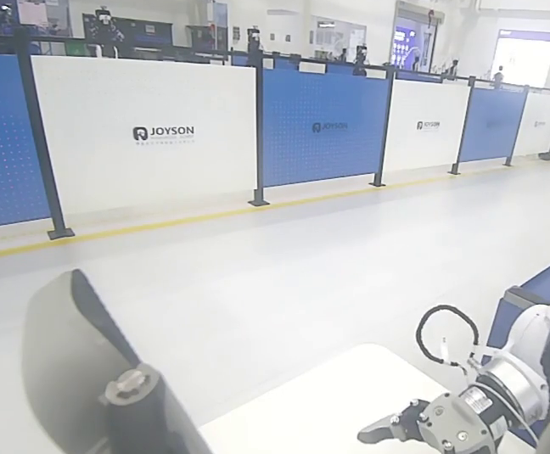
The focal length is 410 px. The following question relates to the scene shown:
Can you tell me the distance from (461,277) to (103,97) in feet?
8.444

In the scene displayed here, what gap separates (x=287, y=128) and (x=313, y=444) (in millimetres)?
3158

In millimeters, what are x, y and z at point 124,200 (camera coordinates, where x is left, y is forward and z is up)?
(1061, 3218, 178)

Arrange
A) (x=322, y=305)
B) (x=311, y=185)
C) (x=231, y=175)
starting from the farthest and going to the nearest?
(x=311, y=185) → (x=231, y=175) → (x=322, y=305)

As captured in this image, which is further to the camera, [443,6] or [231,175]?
[443,6]

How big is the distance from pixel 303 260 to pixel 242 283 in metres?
0.469

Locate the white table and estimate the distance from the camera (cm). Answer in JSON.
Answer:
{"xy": [314, 403], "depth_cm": 68.4}

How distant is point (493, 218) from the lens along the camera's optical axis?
11.557ft

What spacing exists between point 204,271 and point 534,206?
3.431m

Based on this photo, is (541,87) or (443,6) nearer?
(541,87)

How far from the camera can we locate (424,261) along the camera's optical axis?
2.695 metres

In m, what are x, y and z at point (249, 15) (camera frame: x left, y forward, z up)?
(0.351, 6.377, 3.043)

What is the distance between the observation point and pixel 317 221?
334.8 cm

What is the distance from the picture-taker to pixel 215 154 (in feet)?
11.113

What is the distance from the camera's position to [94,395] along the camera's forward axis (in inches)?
3.09

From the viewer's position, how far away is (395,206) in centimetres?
369.9

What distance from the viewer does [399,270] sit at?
101.62 inches

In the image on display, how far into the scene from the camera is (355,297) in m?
2.275
